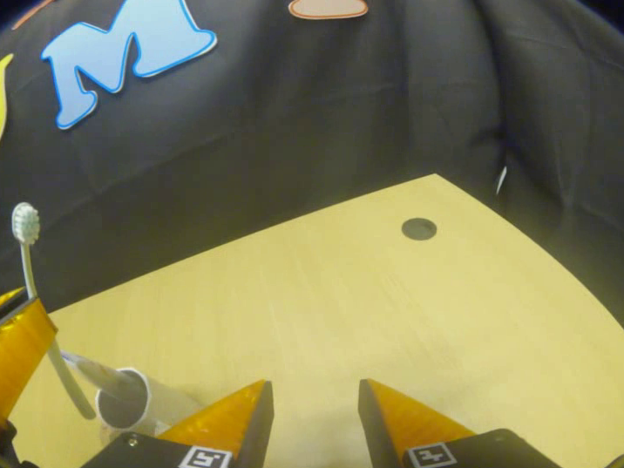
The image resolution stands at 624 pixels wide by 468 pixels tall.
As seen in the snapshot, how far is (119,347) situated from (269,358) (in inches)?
10.26

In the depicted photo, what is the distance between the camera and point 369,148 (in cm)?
50.4

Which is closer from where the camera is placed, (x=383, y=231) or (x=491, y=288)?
(x=491, y=288)

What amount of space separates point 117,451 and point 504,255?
421 mm

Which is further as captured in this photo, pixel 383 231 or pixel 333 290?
pixel 383 231

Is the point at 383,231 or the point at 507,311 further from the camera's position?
the point at 383,231

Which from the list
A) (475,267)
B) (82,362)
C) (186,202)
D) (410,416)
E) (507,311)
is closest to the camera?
(410,416)

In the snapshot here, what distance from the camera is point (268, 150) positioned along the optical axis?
463 mm

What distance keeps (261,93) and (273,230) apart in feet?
0.87

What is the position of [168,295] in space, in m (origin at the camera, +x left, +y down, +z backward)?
(0.225, 0.102, -0.400)

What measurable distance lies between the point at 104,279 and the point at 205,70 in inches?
20.45

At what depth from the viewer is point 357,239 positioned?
0.42m

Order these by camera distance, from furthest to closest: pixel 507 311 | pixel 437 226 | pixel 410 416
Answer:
pixel 437 226 → pixel 507 311 → pixel 410 416

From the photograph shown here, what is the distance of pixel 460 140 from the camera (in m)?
0.51

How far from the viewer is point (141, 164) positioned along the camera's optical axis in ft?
1.37

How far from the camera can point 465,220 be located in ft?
1.30

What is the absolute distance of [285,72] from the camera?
1.299ft

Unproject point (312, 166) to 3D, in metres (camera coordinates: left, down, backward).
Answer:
(-0.002, -0.136, -0.498)

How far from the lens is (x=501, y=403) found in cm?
16.9

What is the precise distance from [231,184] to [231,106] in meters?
0.15

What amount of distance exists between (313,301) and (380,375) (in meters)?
0.13

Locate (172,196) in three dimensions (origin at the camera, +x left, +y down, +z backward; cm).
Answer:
(24.2, -8.3, -46.0)

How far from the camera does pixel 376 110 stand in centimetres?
46.5
